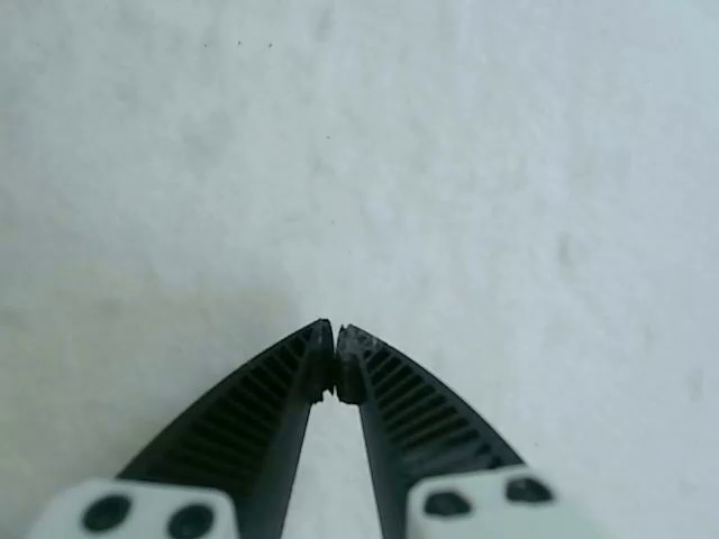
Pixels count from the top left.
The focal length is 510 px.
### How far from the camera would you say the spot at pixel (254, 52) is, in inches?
6.7 inches

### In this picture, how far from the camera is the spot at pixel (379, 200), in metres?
0.174 metres

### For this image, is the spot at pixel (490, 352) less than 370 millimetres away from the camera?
yes

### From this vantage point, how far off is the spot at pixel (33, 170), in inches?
5.9 inches

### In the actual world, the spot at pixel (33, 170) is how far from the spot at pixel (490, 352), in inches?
6.2 inches

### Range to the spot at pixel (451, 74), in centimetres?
18.6 centimetres

